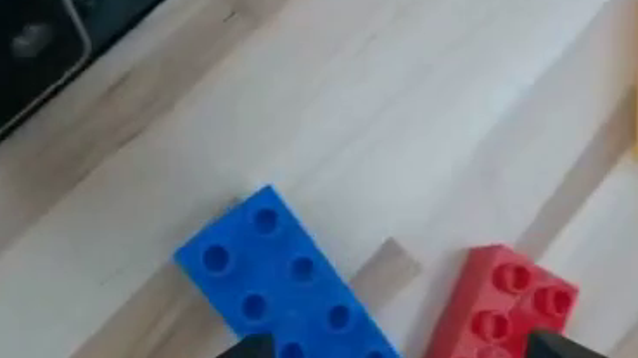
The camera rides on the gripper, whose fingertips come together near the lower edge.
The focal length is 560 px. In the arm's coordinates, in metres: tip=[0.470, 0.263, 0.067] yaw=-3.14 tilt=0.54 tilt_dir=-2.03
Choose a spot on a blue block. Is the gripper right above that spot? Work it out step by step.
Blue block: pixel (287, 306)
Where the gripper would land: (344, 348)
Offset right in the image ≈ -0.016 m
Offset up in the image ≈ 0.011 m
Image right, in the arm's axes = (cos(yaw), sin(yaw)) = (cos(-3.14), sin(-3.14)) = (-1.000, -0.002)
Image up, in the arm's axes = (-sin(yaw), cos(yaw)) = (0.002, -1.000)
Move = offset right · image right + offset up · image up = -0.016 · (-1.000, -0.002) + 0.011 · (0.002, -1.000) = (0.016, -0.011) m
New position = tip + move = (0.470, 0.263) + (0.016, -0.011) = (0.486, 0.252) m
Distance to move = √(0.016² + (-0.011)²) = 0.019 m
Lined up (within 0.02 m)? 0.019 < 0.02, so yes
